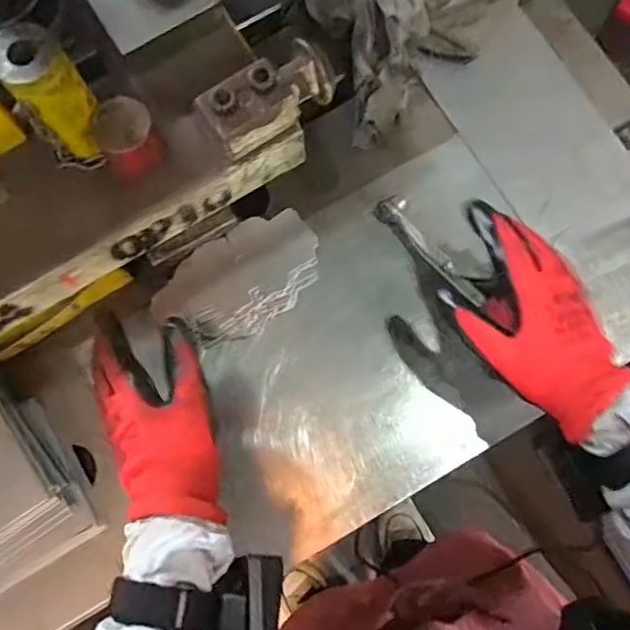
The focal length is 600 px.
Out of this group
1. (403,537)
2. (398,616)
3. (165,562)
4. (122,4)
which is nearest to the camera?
(165,562)

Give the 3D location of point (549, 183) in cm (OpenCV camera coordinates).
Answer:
(21.7, -12.2, 55.3)

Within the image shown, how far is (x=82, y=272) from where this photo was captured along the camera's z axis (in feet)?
1.434

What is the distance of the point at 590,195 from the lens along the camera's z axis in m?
0.554

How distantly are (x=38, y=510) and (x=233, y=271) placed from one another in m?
0.243

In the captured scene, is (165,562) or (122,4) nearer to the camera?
(165,562)

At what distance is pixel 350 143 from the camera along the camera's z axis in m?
0.560

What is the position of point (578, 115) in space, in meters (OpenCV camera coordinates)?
(0.251, -0.190, 0.568)

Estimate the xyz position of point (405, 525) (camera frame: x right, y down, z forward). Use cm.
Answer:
(18.9, 43.8, 123.5)

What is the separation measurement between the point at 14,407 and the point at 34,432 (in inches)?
1.03

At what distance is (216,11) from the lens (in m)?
0.442

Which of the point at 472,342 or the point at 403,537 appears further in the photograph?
the point at 403,537

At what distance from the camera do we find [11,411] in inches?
19.04

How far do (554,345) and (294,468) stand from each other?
241 mm

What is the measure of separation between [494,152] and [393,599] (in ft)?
1.363

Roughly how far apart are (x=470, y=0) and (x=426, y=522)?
103.5 centimetres

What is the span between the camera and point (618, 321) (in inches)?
20.96

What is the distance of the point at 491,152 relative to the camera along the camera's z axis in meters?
0.560

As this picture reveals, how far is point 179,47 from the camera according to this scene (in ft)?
1.453

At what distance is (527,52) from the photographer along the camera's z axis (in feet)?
1.866

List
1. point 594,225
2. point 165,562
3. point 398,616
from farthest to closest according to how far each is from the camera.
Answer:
point 594,225
point 398,616
point 165,562

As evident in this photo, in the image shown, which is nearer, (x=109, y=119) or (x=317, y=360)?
(x=109, y=119)

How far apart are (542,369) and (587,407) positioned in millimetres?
35
